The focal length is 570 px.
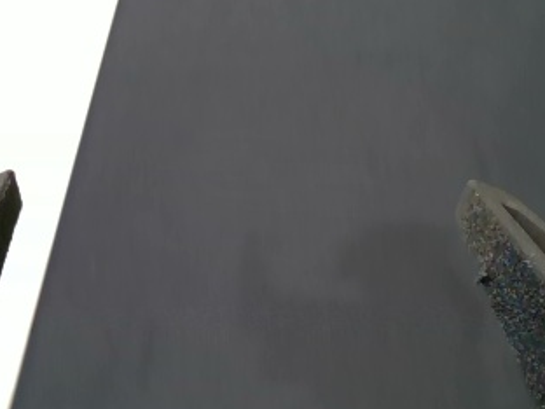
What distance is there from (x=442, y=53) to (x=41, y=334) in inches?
13.07

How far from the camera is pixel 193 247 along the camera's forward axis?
37.0 cm

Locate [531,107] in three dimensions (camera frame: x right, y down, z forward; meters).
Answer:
(0.157, -0.060, 0.375)

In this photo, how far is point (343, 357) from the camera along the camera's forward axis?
0.322m

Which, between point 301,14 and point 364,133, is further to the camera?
point 301,14

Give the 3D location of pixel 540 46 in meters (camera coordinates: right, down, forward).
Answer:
(0.171, -0.103, 0.395)

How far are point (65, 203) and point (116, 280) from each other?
0.265ft

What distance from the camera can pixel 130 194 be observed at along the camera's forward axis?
1.308 feet

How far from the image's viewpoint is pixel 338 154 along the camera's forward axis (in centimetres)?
38.5

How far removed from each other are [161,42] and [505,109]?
0.265m

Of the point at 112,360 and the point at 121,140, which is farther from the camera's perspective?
the point at 121,140

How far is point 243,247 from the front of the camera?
364 millimetres

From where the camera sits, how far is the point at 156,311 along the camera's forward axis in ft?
1.154

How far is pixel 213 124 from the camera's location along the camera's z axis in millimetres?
415

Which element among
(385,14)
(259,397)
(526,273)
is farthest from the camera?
(385,14)

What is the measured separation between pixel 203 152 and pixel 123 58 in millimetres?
132

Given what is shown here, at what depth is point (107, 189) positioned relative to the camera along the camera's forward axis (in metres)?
0.404

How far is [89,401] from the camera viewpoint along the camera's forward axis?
0.332 meters

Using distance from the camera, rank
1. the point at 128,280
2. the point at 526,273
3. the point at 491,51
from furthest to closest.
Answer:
1. the point at 491,51
2. the point at 128,280
3. the point at 526,273

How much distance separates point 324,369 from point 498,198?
21.9 cm

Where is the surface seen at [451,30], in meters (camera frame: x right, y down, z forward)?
(0.122, -0.121, 0.417)

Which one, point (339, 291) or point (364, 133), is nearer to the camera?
point (339, 291)
